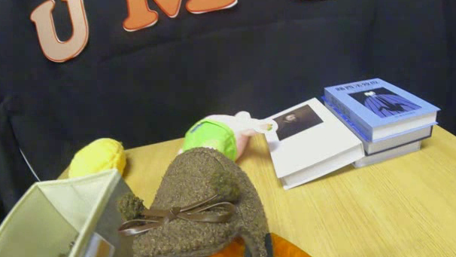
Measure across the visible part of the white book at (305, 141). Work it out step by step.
True size: about 16.1 cm
Endpoints: (271, 156), (345, 125)
Size in the image = sqrt((345 - 271)^2 + (156 - 125)^2) = 80 px
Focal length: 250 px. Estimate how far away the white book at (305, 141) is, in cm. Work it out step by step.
Distance from the camera = focal length * true size / size in the image = 250 * 16.1 / 80 = 50.3 cm
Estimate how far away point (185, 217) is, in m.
0.127
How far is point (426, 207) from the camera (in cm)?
30.9
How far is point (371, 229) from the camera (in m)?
0.303
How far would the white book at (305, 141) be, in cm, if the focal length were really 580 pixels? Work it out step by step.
Distance from the camera = focal length * true size / size in the image = 580 * 16.1 / 80 = 116.7 cm
